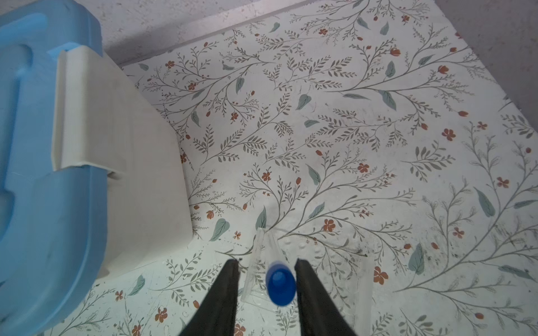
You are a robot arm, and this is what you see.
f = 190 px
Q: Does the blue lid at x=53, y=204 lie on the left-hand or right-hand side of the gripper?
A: left
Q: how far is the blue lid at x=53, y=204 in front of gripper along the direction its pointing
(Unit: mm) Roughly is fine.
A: 20
